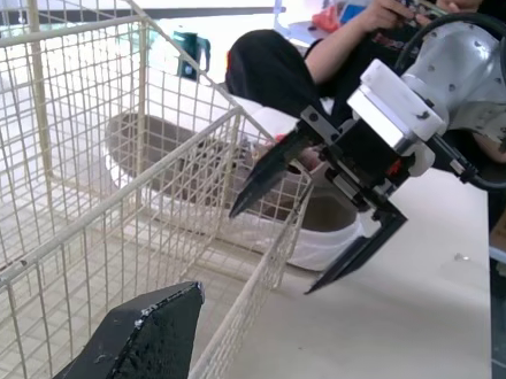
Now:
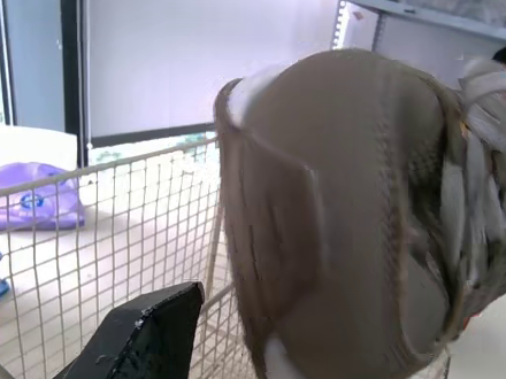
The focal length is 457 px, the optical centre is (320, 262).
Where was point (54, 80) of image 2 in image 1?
out of view
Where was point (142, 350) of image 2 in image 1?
on the gripper
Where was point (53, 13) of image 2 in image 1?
out of view
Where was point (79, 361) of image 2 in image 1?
on the gripper
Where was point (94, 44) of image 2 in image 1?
out of view
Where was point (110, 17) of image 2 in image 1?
out of view
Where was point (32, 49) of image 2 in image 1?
out of view
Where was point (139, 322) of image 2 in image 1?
on the gripper
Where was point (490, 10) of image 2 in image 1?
out of view
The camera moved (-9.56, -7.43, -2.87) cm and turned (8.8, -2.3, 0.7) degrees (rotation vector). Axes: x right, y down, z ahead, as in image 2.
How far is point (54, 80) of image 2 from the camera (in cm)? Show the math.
Match in image 1: out of view, so can't triangulate
Depth by eye ≈ 87.5 cm
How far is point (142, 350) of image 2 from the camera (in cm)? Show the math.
Match in image 1: it moves with the camera, so can't triangulate
Depth by eye ≈ 7.1 cm
